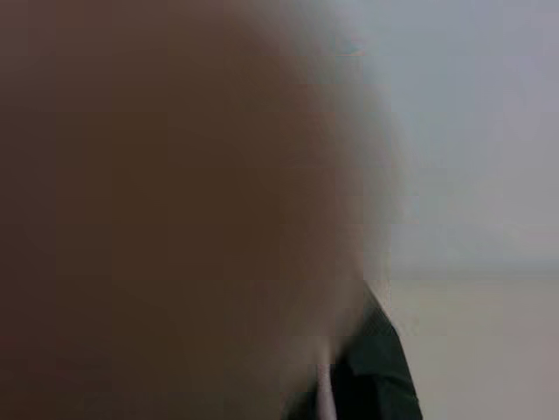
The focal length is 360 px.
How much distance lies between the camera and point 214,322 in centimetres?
15.4

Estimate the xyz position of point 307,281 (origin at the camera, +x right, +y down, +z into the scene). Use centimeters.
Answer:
(1.1, 3.1, 15.6)

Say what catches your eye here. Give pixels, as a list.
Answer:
- pillow fabric (174, 210)

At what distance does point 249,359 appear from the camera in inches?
4.37

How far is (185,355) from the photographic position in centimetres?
15.4

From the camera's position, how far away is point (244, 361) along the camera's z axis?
4.41 inches

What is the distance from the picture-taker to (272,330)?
11.9 cm

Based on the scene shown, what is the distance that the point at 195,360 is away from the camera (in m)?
0.144

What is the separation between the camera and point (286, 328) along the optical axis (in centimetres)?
11.7

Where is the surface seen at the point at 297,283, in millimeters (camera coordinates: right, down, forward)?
(7, 32, 155)

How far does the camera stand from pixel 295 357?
0.102 meters
